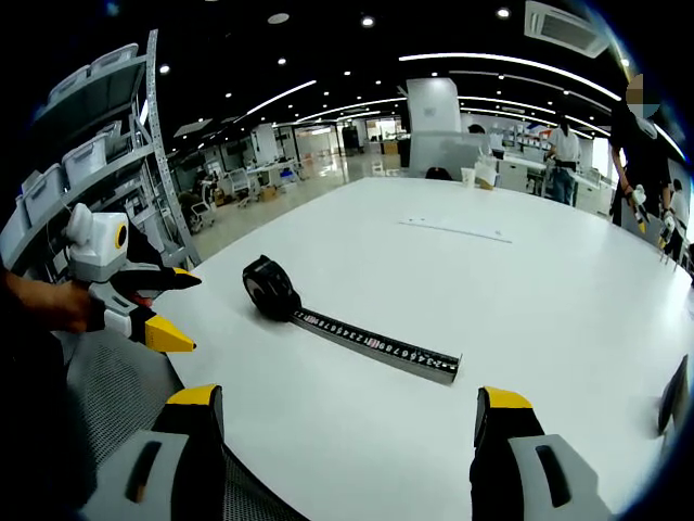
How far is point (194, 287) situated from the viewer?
1.532 ft

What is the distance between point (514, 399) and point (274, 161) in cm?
572.0

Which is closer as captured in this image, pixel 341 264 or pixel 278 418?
pixel 278 418

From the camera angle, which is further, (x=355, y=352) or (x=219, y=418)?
(x=355, y=352)

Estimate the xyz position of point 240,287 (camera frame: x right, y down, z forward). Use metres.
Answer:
(-0.227, 0.021, 0.433)

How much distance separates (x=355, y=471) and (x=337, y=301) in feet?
0.806

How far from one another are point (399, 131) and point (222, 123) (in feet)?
13.875

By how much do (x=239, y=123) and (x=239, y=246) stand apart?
224.52 inches

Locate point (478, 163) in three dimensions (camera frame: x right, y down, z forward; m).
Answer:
(0.550, -0.488, 0.786)

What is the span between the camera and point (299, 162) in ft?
15.601

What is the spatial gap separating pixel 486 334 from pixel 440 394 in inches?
4.22

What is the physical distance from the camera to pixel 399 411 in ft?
0.642

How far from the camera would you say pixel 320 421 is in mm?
198

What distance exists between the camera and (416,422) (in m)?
0.182

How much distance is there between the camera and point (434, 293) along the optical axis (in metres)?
0.336

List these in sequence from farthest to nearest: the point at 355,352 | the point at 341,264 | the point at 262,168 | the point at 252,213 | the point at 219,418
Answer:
the point at 262,168 > the point at 252,213 > the point at 341,264 > the point at 355,352 > the point at 219,418

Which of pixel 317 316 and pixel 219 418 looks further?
pixel 317 316

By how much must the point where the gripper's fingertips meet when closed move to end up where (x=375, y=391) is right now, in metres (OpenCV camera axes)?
(0.022, 0.059, 0.095)

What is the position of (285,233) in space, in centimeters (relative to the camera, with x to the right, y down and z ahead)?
(-18.4, -12.2, 62.4)

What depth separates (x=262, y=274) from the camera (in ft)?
0.983

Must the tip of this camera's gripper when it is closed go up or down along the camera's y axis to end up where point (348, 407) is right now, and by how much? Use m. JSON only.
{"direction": "down", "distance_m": 0.072}

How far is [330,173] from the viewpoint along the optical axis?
4.808 m

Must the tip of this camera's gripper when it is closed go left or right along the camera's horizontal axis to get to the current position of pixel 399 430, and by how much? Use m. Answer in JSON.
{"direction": "right", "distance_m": 0.042}

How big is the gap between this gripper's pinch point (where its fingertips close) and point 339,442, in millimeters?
108

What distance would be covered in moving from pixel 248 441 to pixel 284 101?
5915mm

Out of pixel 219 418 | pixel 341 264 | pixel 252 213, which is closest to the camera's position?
pixel 219 418

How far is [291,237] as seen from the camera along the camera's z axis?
1.966ft
